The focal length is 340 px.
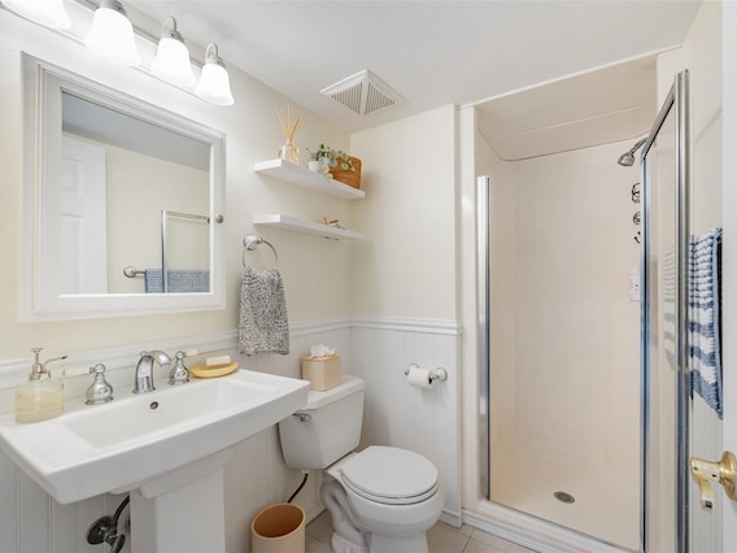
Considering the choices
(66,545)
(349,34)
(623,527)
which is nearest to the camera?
(66,545)

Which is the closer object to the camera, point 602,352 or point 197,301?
point 197,301

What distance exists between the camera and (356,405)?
1777mm

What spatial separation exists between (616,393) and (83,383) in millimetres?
2814

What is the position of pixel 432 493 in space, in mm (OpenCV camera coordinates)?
(266, 891, 1393)

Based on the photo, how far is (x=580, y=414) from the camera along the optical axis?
2343mm

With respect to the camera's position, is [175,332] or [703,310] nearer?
[703,310]

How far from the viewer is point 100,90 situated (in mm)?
1102

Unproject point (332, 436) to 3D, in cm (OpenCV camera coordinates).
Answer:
(-17, 76, 163)

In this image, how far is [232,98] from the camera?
145cm

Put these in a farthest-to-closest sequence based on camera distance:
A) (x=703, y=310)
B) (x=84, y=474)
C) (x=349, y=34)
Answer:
(x=349, y=34) > (x=703, y=310) > (x=84, y=474)

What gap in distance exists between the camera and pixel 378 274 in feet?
6.87

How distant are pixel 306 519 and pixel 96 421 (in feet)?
4.20

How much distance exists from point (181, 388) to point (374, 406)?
1184 mm

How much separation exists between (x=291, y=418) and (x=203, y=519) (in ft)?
1.94

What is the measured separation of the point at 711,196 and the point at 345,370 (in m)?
1.81

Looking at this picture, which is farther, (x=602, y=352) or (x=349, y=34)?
(x=602, y=352)

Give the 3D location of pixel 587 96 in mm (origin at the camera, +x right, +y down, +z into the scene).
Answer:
(1113, -912, 1691)

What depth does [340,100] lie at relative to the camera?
177 cm

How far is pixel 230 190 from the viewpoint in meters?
1.50

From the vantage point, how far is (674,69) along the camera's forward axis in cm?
135

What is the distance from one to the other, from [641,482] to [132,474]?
1837 mm

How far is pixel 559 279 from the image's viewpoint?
2424 mm
